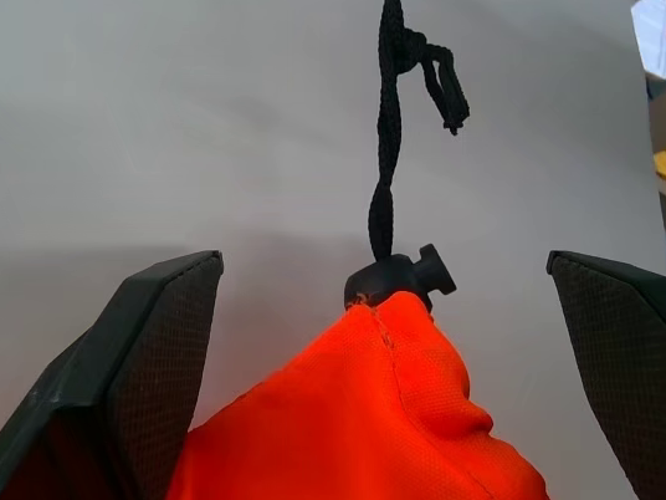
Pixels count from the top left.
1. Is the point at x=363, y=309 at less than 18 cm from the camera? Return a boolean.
True
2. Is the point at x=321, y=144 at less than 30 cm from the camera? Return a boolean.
True
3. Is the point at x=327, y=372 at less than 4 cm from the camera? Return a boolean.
False
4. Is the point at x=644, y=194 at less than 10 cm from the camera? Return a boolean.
False
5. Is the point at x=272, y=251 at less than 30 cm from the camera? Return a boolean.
True
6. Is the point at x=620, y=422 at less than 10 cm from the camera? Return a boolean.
True
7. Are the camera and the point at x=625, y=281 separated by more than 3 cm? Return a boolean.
True
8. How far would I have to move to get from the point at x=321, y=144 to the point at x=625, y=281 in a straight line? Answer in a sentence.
The distance is about 9.1 cm.
